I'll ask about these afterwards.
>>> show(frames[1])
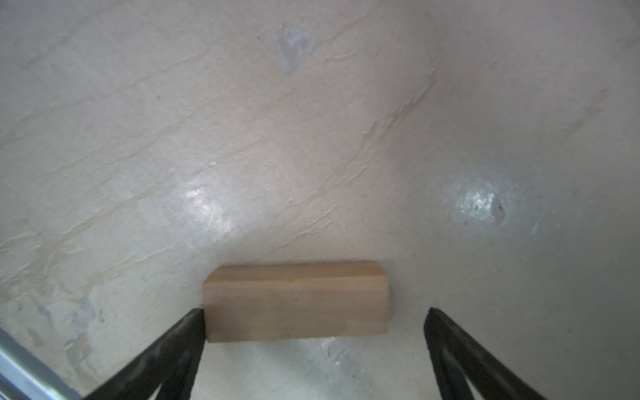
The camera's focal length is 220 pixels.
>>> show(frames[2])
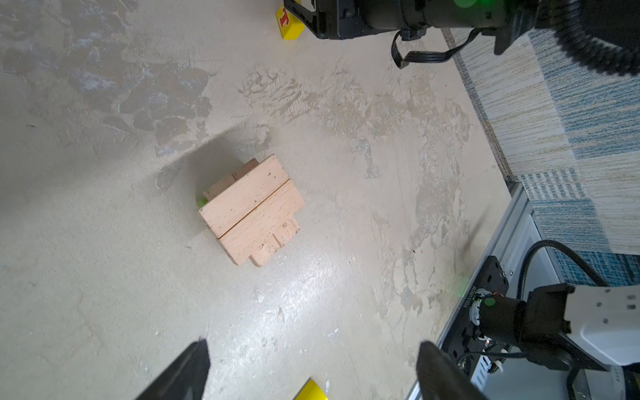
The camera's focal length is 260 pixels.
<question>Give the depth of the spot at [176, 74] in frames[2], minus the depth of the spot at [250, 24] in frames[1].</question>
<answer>6 in</answer>
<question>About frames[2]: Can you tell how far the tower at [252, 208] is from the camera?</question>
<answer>8 in</answer>
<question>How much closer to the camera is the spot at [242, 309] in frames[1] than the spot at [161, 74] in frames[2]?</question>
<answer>6 in</answer>
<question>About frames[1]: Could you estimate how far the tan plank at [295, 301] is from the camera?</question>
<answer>4 in</answer>
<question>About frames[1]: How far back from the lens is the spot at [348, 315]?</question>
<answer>4 in</answer>
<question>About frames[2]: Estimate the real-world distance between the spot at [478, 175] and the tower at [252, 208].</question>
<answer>18 in</answer>
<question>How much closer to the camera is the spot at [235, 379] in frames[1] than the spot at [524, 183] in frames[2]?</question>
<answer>19 in</answer>
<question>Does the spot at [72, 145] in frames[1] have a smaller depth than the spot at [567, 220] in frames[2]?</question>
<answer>yes</answer>
